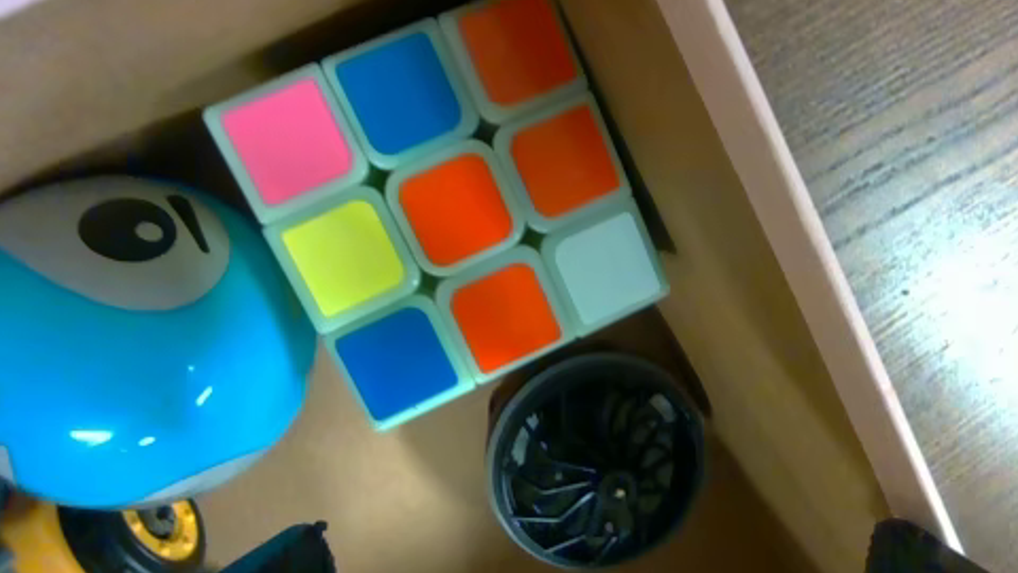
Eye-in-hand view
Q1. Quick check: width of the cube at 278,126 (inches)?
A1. 0.7 inches

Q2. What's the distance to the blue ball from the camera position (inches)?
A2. 4.1 inches

